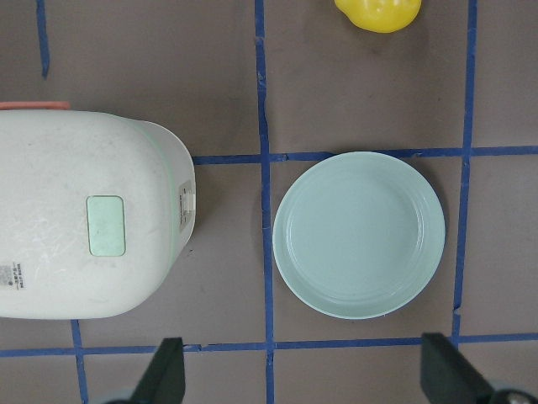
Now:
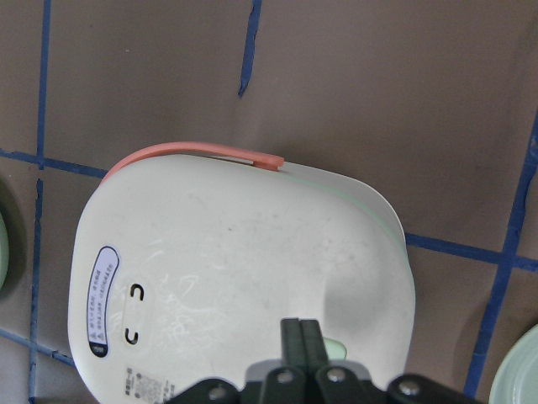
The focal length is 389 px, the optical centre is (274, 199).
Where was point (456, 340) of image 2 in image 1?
[250, 222]
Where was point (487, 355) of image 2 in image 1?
[270, 226]
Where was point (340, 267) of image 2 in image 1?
[105, 150]
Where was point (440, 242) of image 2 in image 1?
[221, 157]
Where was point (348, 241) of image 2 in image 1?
[106, 134]
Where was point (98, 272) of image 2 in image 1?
out of view
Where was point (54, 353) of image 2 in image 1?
out of view
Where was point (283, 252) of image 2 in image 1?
[68, 150]
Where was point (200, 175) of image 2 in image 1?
[1, 116]
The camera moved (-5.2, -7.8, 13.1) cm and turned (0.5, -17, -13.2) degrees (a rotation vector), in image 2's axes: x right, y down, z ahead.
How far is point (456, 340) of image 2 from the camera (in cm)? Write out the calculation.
Same point in image 1: (250, 222)
Lens distortion: small
With the camera's turn undone = (250, 222) rotated by (-0.5, 17, 13.2) degrees = (361, 233)
Parallax in y = 233 - 340 = -107 px
Pixels from centre = 233 - 199 = 34 px
Depth = (focal length * move down - pixels from centre * move ahead) / parallax = (389 * (-7.8) - 34 * 13.1) / (-107) = (-3034.2 - 445.4) / (-107) = -3479.6 / (-107) = 32.5 cm
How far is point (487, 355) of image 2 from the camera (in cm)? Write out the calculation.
Same point in image 1: (270, 226)
Lens distortion: small
With the camera's turn undone = (270, 226) rotated by (-0.5, 17, 13.2) degrees = (381, 243)
Parallax in y = 243 - 355 = -112 px
Pixels from centre = 243 - 199 = 44 px
Depth = (focal length * move down - pixels from centre * move ahead) / parallax = (389 * (-7.8) - 44 * 13.1) / (-112) = (-3034.2 - 576.4) / (-112) = -3610.6 / (-112) = 32.2 cm
